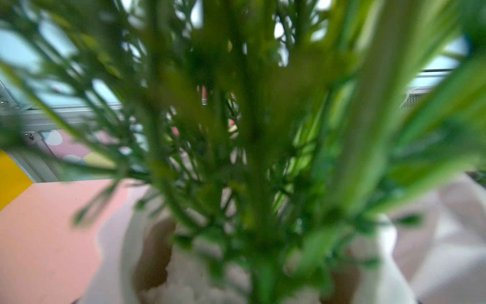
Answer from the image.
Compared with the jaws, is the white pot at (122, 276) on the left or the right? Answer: Left
